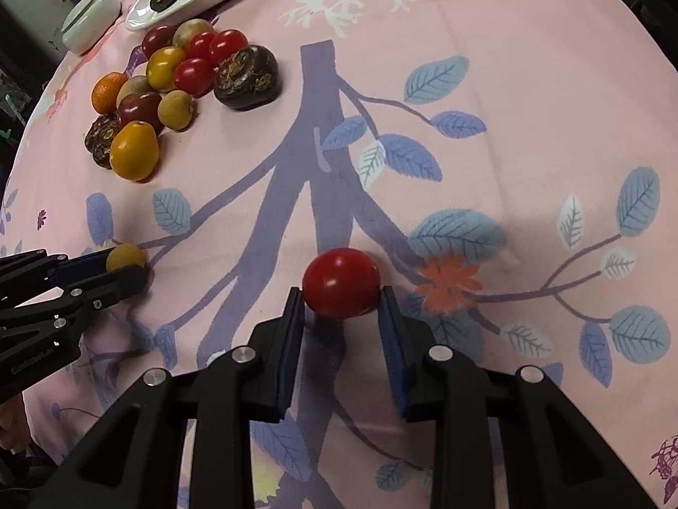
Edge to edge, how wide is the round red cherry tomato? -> 3.1 centimetres wide.
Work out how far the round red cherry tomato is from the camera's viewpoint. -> I'd say 11.2 centimetres.
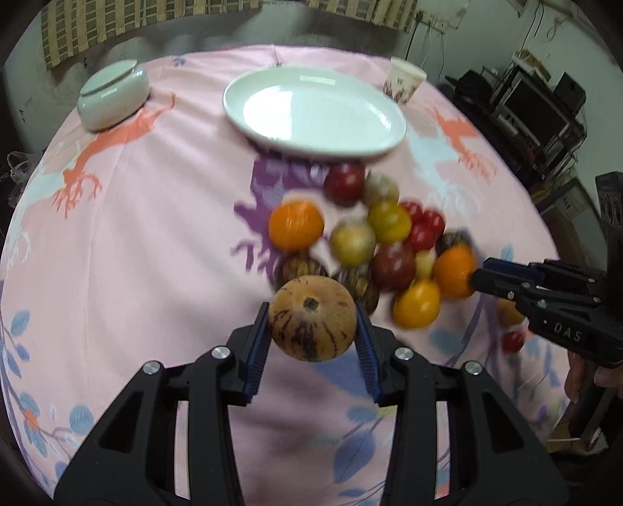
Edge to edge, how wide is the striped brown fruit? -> 3.9 centimetres wide.
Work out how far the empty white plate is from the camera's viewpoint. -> I'd say 31.2 centimetres.
